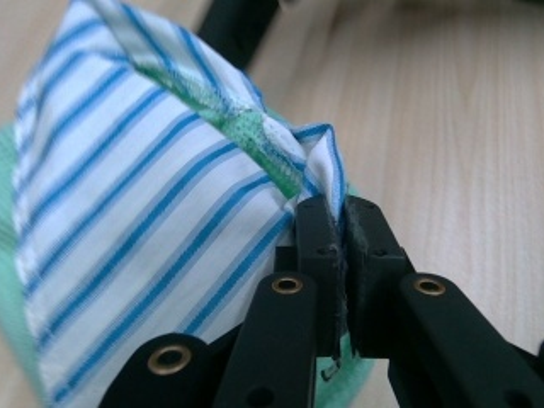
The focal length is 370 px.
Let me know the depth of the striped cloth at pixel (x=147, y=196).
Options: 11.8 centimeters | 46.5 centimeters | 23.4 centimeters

11.8 centimeters

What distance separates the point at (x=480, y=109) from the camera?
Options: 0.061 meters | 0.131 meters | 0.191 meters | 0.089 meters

0.191 meters

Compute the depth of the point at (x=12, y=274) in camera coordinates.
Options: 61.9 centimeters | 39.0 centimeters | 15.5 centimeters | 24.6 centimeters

15.5 centimeters

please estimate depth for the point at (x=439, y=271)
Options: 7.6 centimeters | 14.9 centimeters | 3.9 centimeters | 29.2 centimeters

14.9 centimeters

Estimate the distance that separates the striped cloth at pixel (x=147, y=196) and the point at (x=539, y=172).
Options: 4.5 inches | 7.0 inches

7.0 inches

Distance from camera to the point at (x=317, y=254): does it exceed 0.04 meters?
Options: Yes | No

Yes

